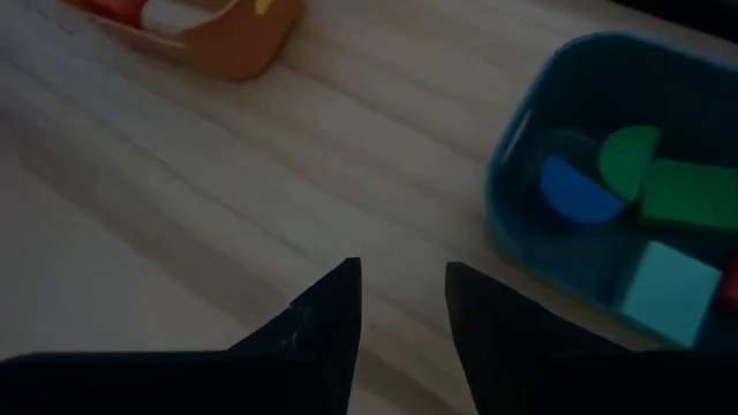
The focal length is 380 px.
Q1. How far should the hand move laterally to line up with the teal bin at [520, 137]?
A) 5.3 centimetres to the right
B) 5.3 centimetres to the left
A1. A

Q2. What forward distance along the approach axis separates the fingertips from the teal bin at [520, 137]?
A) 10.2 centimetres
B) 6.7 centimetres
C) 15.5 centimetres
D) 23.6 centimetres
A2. B

